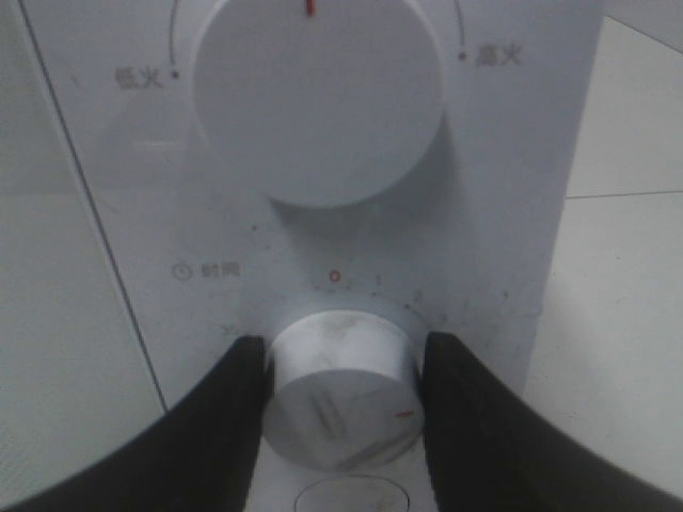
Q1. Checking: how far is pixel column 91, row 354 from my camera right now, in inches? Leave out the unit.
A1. 5.0

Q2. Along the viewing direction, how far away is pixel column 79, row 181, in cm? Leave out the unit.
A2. 10.2

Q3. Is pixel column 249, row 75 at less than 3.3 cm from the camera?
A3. No

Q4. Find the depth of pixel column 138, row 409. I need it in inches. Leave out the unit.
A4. 5.5

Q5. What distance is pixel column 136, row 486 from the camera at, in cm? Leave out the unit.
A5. 6.4

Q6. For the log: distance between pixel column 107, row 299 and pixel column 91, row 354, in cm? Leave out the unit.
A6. 1.9

